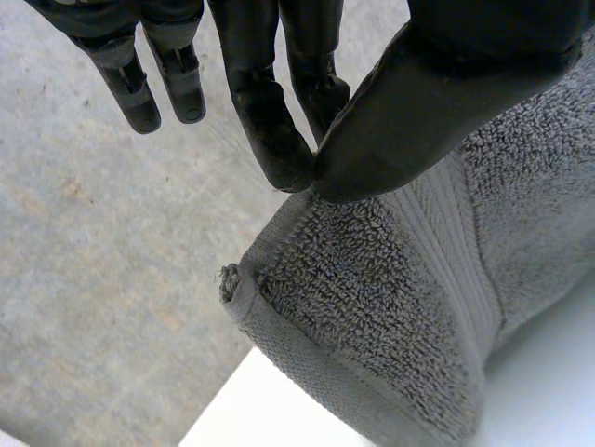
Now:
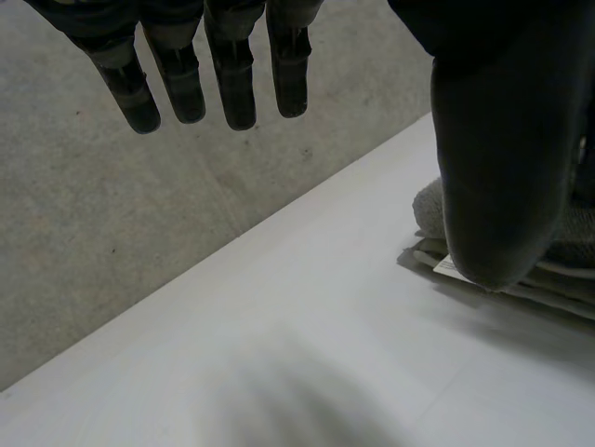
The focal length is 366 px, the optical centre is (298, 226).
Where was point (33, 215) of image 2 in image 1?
[159, 280]
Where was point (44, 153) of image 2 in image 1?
[152, 223]
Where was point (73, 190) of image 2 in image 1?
[184, 248]
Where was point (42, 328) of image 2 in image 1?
[195, 376]
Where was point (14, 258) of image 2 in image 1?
[156, 322]
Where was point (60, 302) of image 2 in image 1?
[203, 349]
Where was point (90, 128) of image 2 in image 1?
[181, 189]
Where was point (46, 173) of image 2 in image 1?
[158, 240]
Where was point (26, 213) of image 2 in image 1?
[154, 280]
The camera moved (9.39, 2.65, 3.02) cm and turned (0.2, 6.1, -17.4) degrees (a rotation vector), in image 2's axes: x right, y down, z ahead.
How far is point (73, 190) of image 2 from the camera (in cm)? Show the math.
Match in image 1: (184, 248)
Lens distortion: small
Corrected for the turn = (184, 248) rotated by (-0.2, -6.1, 17.4) degrees = (139, 208)
Shift in x = 139 − 73 = 66 px
Pixels from centre = 139 − 298 = -159 px
Depth = (focal length × move right − pixels from centre × move ahead) ÷ shift = (366 × 9.39 − (-159) × 3.02) ÷ 66 = (3436.74 − (-480.18)) ÷ 66 = 3916.92 ÷ 66 = 59.3 cm
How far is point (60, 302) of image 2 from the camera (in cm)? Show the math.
Match in image 1: (203, 349)
Lens distortion: small
Corrected for the turn = (203, 349) rotated by (-0.2, -6.1, 17.4) degrees = (126, 314)
Shift in x = 126 − 60 = 66 px
Pixels from centre = 126 − 298 = -172 px
Depth = (focal length × move right − pixels from centre × move ahead) ÷ shift = (366 × 9.39 − (-172) × 3.02) ÷ 66 = (3436.74 − (-519.44)) ÷ 66 = 3956.18 ÷ 66 = 59.9 cm
